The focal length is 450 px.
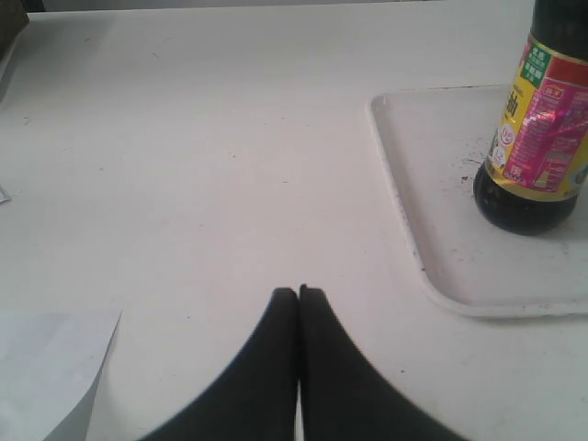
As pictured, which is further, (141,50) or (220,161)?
(141,50)

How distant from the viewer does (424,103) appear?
451 millimetres

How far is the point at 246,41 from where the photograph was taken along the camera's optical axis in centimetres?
57.0

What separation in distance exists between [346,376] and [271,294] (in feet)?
0.697

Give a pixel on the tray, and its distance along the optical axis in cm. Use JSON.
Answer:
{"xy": [432, 249], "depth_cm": 31.1}

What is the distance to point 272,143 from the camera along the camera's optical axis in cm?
40.9

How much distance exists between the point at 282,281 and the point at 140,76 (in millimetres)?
328

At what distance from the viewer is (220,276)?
29.8 cm

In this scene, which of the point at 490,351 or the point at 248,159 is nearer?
the point at 490,351

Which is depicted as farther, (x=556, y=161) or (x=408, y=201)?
(x=408, y=201)

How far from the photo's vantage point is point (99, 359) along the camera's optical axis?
25.6 centimetres

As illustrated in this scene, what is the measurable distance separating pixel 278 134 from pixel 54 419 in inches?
10.91

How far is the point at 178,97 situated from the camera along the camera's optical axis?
0.470m

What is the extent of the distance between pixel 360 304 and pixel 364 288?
0.50 inches

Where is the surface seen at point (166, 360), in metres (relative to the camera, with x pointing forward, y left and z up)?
(0.255, 0.070, -0.090)

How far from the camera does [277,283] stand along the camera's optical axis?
0.293m

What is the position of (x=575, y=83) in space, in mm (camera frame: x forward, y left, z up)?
(239, -148, 61)

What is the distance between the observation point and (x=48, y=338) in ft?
0.873
